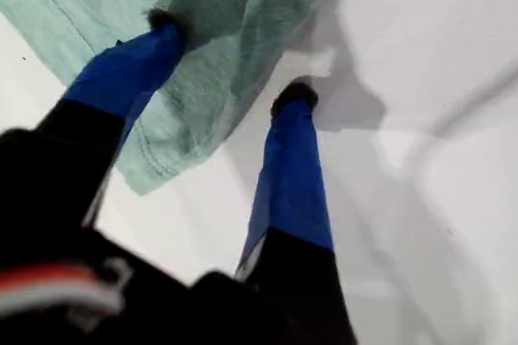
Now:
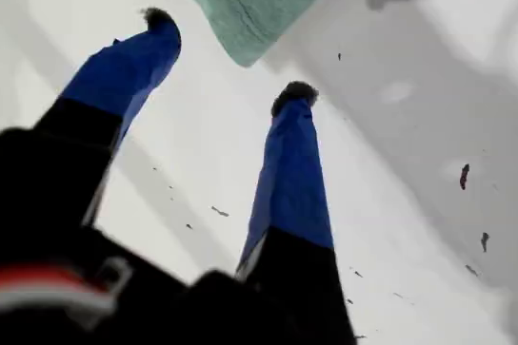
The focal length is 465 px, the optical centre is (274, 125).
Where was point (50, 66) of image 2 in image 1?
out of view
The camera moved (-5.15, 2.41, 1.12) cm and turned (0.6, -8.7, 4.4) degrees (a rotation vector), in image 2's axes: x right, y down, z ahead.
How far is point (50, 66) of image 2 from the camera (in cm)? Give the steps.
Match in image 1: out of view, so can't triangulate
Depth by eye ≈ 25.3 cm
